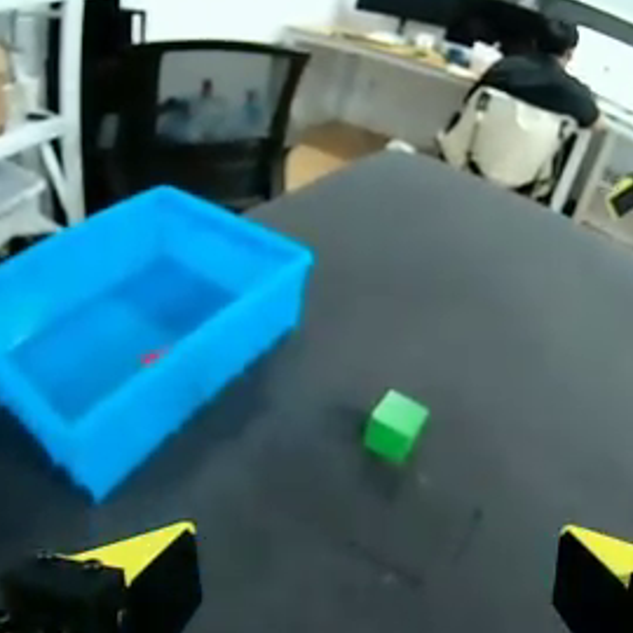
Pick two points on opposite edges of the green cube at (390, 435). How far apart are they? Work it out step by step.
Physical size ≈ 4.2 cm
Endpoints: (380, 456), (408, 400)
Apparent size = √((408 − 380)² + (456 − 400)²) = 63 px
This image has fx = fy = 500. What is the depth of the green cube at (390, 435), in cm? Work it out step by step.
Distance = focal length × physical size / apparent size = 500 × 4.2 / 63 = 33.3 cm
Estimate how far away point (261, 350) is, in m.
0.366
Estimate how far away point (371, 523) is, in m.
0.287
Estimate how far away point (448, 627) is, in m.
0.245
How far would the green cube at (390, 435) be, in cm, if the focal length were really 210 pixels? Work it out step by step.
Distance = focal length × physical size / apparent size = 210 × 4.2 / 63 = 14.0 cm
